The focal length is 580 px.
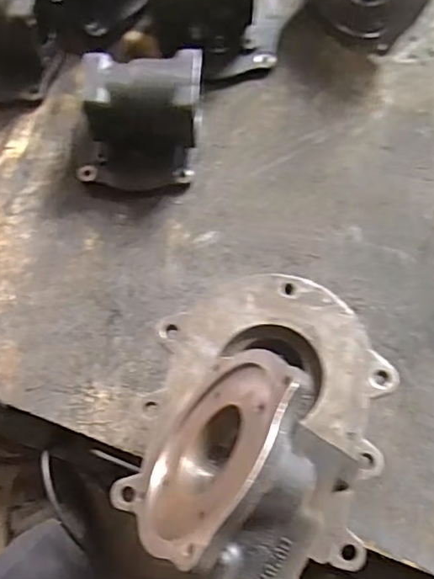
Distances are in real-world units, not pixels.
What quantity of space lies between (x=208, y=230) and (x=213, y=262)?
1.65 inches

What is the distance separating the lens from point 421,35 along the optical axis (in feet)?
2.627

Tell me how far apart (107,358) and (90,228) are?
0.165 m

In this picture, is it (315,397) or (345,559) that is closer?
(345,559)

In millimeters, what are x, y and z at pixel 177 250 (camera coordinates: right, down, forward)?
(-47, -45, 701)

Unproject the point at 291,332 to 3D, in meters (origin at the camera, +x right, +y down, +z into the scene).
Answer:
(0.064, 0.038, 0.503)

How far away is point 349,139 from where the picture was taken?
29.53 inches

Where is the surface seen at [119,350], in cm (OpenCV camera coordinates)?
(-11.2, 7.1, 65.7)

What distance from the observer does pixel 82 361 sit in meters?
0.652

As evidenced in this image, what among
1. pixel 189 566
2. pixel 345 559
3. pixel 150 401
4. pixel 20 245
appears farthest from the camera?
pixel 20 245

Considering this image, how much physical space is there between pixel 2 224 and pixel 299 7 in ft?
1.563

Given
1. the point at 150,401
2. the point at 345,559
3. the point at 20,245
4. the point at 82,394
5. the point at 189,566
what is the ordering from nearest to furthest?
the point at 189,566 → the point at 345,559 → the point at 150,401 → the point at 82,394 → the point at 20,245

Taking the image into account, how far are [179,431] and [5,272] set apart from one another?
1.167ft

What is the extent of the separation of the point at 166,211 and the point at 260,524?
439 millimetres

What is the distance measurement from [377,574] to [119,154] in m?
0.588

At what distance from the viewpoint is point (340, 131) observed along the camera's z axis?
754 mm

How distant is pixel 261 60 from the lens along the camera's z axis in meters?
0.780

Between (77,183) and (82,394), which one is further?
(77,183)

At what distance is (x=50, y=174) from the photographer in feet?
2.425

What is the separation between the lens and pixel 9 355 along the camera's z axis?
2.152 ft

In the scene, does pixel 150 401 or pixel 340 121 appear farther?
pixel 340 121

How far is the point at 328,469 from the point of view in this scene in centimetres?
38.9

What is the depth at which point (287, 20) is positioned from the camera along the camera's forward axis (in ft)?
2.677
